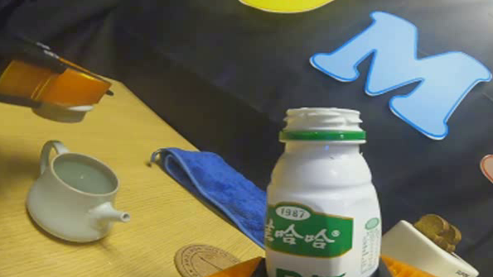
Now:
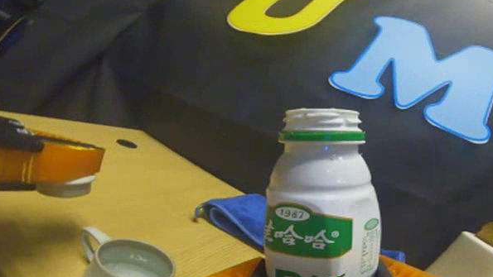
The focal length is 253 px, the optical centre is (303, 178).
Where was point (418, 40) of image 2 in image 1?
[405, 38]
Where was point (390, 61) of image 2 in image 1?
[372, 51]
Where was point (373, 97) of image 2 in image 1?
[346, 81]
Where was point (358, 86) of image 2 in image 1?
[335, 68]
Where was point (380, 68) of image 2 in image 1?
[361, 56]
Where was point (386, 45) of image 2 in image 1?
[374, 37]
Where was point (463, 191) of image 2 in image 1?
[414, 182]
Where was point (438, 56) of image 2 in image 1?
[419, 55]
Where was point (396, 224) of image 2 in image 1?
hidden
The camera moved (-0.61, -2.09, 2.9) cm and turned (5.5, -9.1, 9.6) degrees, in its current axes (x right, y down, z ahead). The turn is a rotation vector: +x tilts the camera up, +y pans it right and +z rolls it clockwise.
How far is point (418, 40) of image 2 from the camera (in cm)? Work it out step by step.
Same point in image 1: (405, 38)
Lens distortion: too large to triangulate
Estimated depth ≈ 40.5 cm
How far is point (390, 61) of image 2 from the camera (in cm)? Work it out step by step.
Same point in image 1: (372, 51)
Lens distortion: too large to triangulate
Estimated depth ≈ 43.3 cm
